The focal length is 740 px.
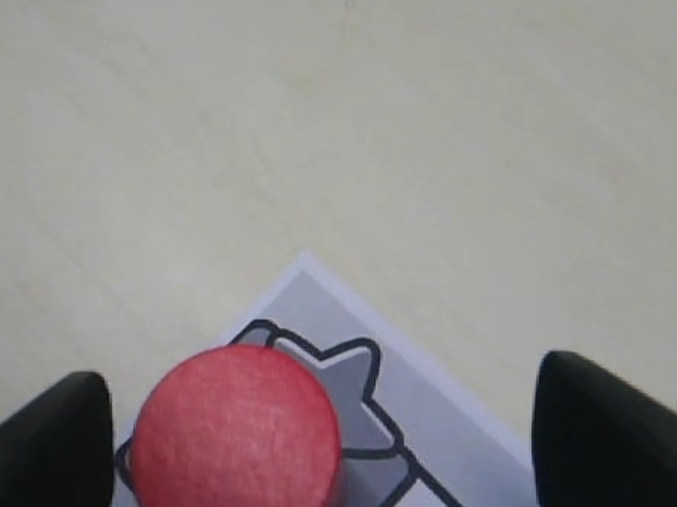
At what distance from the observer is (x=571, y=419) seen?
0.11m

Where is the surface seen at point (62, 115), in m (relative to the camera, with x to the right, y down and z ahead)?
(-0.080, -0.040, 0.212)

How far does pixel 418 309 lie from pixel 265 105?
74 millimetres

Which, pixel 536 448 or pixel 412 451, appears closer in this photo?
pixel 536 448

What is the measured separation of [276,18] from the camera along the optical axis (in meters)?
0.23

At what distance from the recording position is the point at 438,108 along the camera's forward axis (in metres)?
0.21

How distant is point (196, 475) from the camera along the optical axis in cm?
11.7

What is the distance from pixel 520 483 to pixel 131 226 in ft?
0.38

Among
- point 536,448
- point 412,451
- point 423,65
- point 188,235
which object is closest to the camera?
point 536,448

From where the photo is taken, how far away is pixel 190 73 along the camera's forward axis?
217mm

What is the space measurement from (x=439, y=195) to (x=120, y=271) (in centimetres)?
8.6

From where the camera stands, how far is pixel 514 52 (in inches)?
8.58

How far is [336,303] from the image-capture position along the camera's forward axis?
0.613ft

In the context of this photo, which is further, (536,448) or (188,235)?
(188,235)

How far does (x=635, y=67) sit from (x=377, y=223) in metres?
0.09

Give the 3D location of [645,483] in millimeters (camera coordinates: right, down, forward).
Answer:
(34, 26, 87)

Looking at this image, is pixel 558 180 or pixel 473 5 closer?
pixel 558 180

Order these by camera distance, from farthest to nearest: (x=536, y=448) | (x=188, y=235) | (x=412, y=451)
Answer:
(x=188, y=235), (x=412, y=451), (x=536, y=448)

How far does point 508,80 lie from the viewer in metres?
0.21

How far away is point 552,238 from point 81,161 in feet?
0.42

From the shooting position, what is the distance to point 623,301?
0.612 ft

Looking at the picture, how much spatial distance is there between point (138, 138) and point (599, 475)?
15.4 centimetres

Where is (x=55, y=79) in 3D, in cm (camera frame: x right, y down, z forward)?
(-8.4, -5.2, 21.7)
